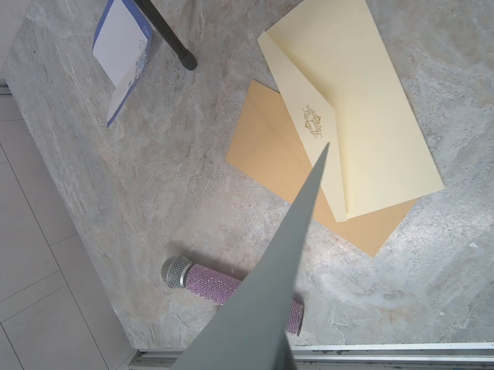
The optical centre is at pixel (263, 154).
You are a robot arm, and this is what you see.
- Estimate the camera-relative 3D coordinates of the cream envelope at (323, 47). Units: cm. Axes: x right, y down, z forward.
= (7.1, -11.8, 26.2)
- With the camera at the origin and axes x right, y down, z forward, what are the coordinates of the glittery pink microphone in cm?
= (-6.6, 16.8, 37.8)
